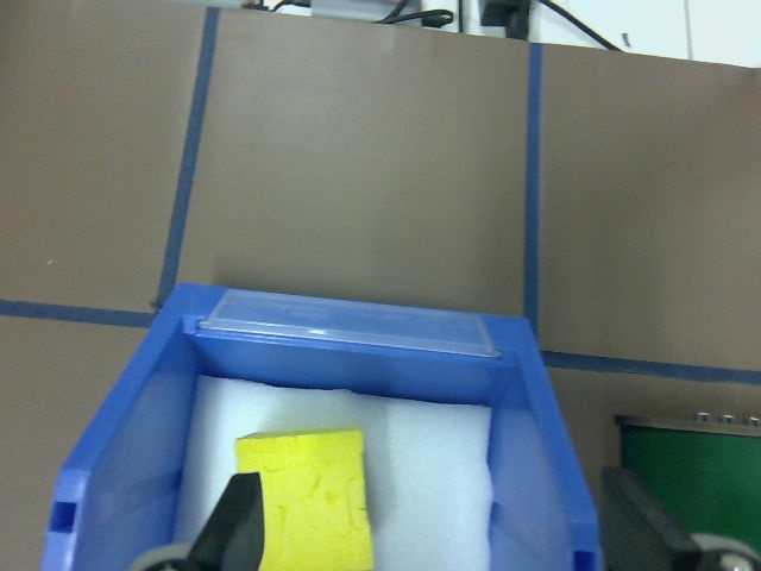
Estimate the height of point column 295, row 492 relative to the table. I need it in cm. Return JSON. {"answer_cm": 9}
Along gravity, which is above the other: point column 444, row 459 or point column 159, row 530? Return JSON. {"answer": "point column 159, row 530"}
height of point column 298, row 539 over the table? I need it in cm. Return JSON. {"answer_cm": 9}
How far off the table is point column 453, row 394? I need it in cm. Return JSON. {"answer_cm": 3}
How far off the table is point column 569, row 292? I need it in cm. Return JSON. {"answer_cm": 0}
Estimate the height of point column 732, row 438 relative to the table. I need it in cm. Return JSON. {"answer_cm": 7}
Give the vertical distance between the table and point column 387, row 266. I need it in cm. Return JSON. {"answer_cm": 0}
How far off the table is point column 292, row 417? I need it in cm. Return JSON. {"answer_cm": 3}
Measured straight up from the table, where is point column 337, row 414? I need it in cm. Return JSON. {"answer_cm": 3}
